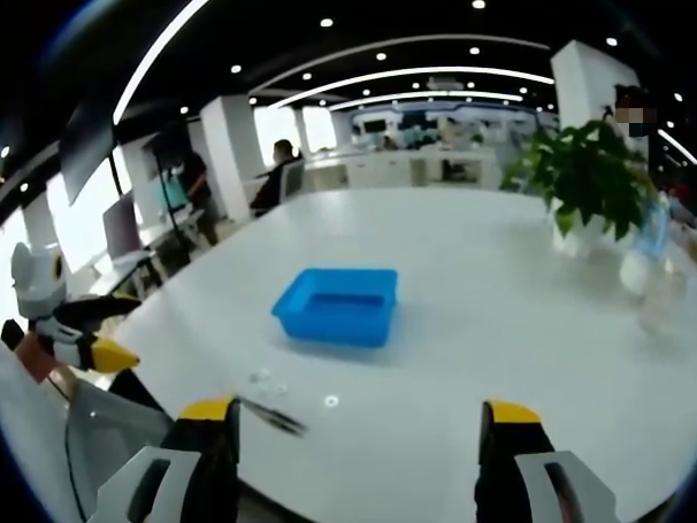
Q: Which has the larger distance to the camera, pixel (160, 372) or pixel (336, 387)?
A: pixel (160, 372)
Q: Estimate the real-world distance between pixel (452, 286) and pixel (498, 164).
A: 230.5 centimeters
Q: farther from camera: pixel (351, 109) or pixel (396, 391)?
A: pixel (351, 109)
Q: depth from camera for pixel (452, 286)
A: 40.3 centimeters
